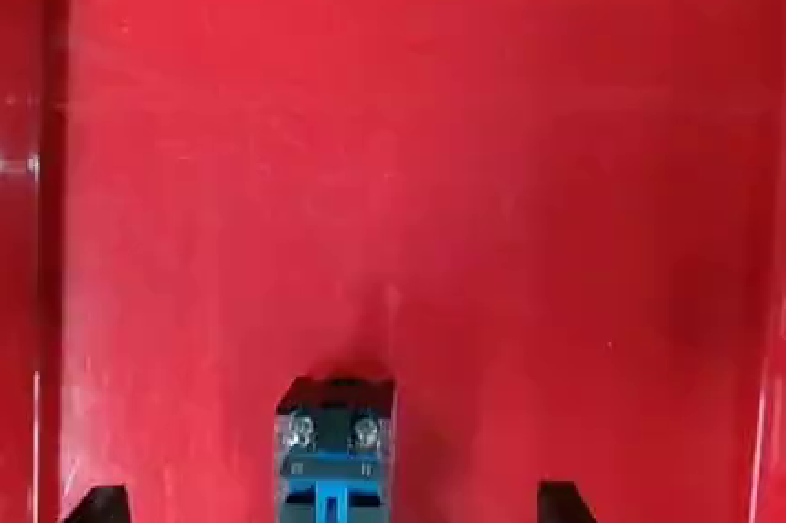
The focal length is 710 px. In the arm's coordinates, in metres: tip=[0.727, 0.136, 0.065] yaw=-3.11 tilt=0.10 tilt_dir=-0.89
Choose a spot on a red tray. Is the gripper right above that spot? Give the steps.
Red tray: at (532, 110)
Where the gripper would land: (350, 456)
Offset right in the picture ≈ 0.050 m
Offset up in the picture ≈ 0.089 m
Picture right, in the arm's axes = (cos(yaw), sin(yaw)) = (cos(-3.11), sin(-3.11)) = (-1.000, -0.032)
Picture up, in the arm's axes = (-sin(yaw), cos(yaw)) = (0.032, -1.000)
Move = offset right × picture right + offset up × picture up = 0.050 × (-1.000, -0.032) + 0.089 × (0.032, -1.000) = (-0.047, -0.091) m
New position = tip + move = (0.727, 0.136) + (-0.047, -0.091) = (0.680, 0.045) m
Length of the move = √((-0.047)² + (-0.091)²) = 0.102 m
Lined up (within 0.02 m)? 0.102 ≥ 0.02, so no
